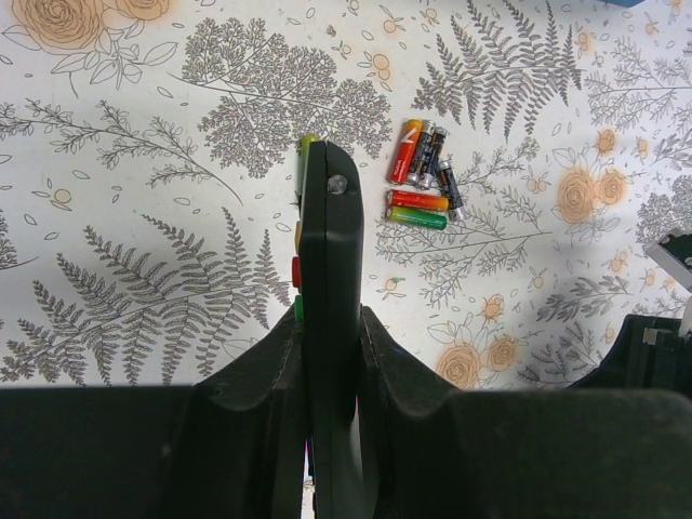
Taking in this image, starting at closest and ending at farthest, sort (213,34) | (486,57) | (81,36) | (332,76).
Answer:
1. (81,36)
2. (213,34)
3. (332,76)
4. (486,57)

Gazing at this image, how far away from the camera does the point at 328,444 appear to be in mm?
108

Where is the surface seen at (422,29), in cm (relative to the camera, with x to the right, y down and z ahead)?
(5.7, -15.6, 28.1)

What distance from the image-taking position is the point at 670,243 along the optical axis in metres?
0.26

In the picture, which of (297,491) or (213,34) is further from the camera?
(213,34)

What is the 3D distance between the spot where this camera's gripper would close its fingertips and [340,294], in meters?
0.06

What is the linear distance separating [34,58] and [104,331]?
142 mm

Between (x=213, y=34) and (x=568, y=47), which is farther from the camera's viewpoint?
(x=568, y=47)

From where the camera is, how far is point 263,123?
24.9cm

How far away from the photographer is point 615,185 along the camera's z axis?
14.06 inches

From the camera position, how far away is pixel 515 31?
1.008 ft

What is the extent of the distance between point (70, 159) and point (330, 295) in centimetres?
19.6

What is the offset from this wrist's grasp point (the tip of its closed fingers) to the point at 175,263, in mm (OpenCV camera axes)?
(-90, -18, 90)

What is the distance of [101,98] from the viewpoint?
0.719 ft

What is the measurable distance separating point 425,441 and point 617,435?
15 mm

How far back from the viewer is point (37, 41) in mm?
207

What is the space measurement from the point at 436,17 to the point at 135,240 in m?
0.24

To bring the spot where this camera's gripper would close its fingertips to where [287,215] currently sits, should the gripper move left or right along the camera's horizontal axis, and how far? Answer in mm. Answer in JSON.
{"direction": "left", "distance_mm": 29}

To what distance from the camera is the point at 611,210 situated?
0.36 meters

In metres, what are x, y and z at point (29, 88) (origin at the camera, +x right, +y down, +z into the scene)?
(-0.153, -0.087, 0.208)

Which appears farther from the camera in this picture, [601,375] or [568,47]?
[568,47]

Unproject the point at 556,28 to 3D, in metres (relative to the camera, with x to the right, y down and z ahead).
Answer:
(0.167, -0.179, 0.320)

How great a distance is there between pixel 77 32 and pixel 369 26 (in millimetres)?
165

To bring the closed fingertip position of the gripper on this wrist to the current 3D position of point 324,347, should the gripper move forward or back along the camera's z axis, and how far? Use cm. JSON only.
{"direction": "back", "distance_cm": 5.4}

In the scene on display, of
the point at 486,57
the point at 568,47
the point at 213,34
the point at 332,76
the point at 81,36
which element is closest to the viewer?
the point at 81,36

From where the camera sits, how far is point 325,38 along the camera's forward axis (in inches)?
10.16

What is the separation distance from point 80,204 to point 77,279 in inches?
1.55
